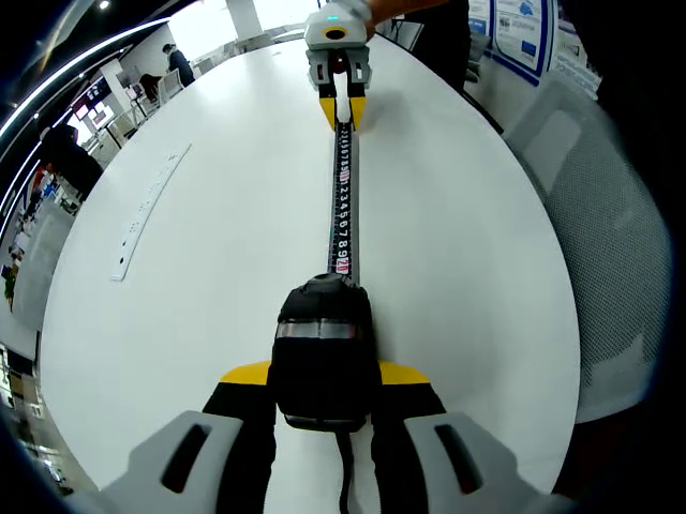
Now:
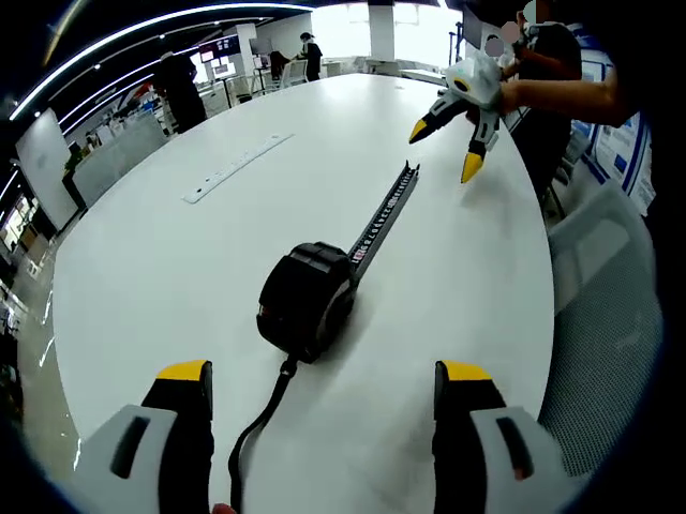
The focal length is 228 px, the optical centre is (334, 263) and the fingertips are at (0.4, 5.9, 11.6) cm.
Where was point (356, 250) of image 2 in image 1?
[334, 261]
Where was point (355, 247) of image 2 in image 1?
[332, 259]
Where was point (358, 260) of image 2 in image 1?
[346, 274]
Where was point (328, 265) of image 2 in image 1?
[344, 321]
